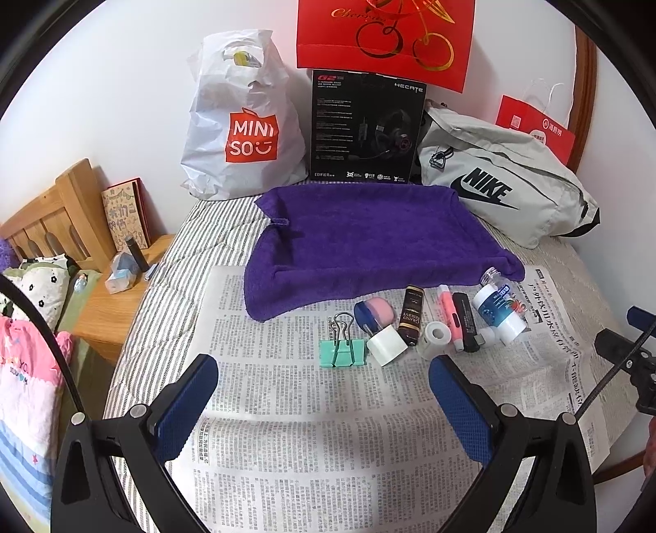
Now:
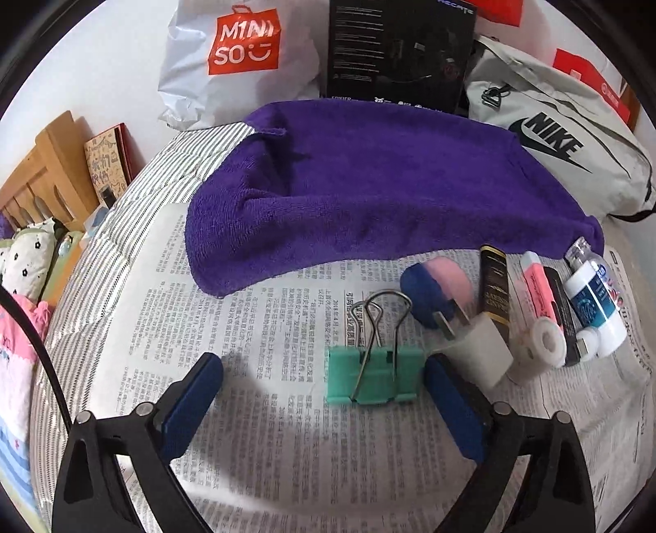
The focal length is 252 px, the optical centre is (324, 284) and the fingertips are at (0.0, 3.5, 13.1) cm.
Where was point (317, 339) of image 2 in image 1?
[314, 339]
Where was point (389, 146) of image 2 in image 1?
[356, 220]
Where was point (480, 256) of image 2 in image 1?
[405, 292]
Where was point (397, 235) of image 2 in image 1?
[352, 287]
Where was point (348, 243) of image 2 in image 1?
[327, 292]
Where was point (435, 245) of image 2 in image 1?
[376, 289]
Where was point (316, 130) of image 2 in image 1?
[306, 211]
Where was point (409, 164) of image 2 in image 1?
[369, 234]
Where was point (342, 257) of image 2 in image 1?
[324, 299]
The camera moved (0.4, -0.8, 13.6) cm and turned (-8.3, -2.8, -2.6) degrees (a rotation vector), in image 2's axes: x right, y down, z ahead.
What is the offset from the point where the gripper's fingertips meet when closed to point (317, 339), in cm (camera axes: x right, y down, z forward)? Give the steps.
Match in image 1: (314, 339)
Lens distortion: small
Corrected for the turn = (314, 339) rotated by (8.3, 2.8, 2.6) degrees = (325, 301)
Parallax in y = 301 - 339 = -38 px
Pixels from centre = 301 - 284 = 17 px
Depth = (focal length * move down - pixels from centre * move ahead) / parallax = (252 * (-0.8) - 17 * 13.6) / (-38) = (-201.6 - 231.2) / (-38) = -432.8 / (-38) = 11.4 cm
Right of the camera = (x - centre x) * depth / focal length = (317 - 324) * 11.4 / 252 = -0.3 cm
Down from the camera = (y - centre y) * depth / focal length = (339 - 284) * 11.4 / 252 = 2.5 cm
From the fingertips = (right, down, depth) - fingertips = (-0.3, 2.5, 11.4) - (0.0, 3.5, 13.1) = (-0.3, -1.0, -1.7) cm
Between the fingers? maybe
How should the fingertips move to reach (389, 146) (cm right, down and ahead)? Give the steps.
Match in image 1: (356, 220)
Lens distortion: too large to triangulate
Depth by eye: about 23.0 cm
Right of the camera: about 6.9 cm
Down from the camera: about -14.6 cm
From the fingertips = (right, down, depth) - fingertips = (6.9, -14.6, 23.0) - (0.0, 3.5, 13.1) = (6.9, -18.1, 9.9) cm
Between the fingers? no
